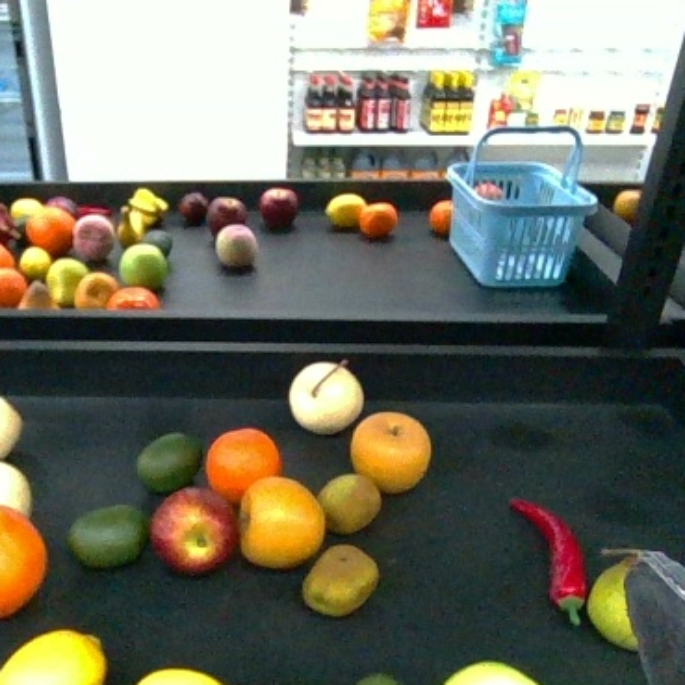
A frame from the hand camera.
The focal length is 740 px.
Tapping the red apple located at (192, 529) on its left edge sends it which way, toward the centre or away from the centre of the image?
toward the centre
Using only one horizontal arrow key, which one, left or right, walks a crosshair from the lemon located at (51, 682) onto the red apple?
right
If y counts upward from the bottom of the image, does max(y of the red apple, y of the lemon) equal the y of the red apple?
yes
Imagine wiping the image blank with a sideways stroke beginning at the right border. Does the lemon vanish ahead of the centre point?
no
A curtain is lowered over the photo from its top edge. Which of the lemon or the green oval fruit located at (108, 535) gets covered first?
the green oval fruit
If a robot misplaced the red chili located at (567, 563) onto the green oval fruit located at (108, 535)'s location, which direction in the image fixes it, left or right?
right
